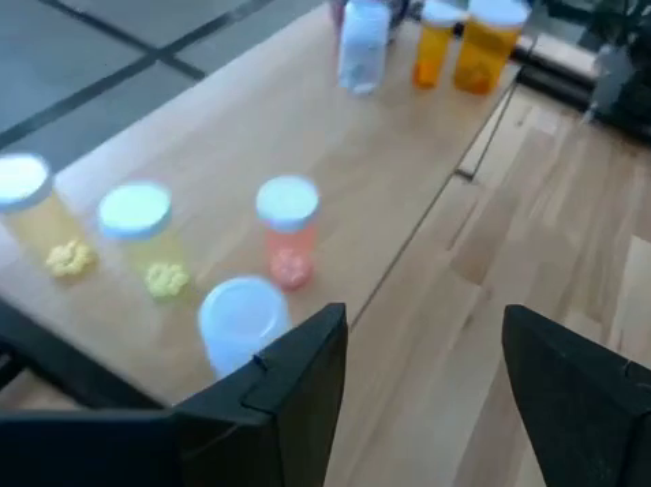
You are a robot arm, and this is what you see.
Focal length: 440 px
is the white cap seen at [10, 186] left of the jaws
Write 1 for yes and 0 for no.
1
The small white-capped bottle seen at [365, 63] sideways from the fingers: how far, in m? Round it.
0.03 metres left
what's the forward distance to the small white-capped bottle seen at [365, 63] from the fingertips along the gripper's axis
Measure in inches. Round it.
10 inches
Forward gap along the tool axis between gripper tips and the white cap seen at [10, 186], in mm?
77 millimetres
